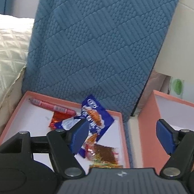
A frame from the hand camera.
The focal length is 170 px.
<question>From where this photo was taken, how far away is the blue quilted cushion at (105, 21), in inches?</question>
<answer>15.9</answer>
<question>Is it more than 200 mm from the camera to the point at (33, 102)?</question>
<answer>yes</answer>
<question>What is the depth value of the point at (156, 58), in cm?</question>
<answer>46.3</answer>
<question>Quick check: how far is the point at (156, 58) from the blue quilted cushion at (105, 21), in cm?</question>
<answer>18.6</answer>
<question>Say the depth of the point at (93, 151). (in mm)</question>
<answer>423</answer>
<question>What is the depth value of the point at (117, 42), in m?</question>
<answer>0.433</answer>
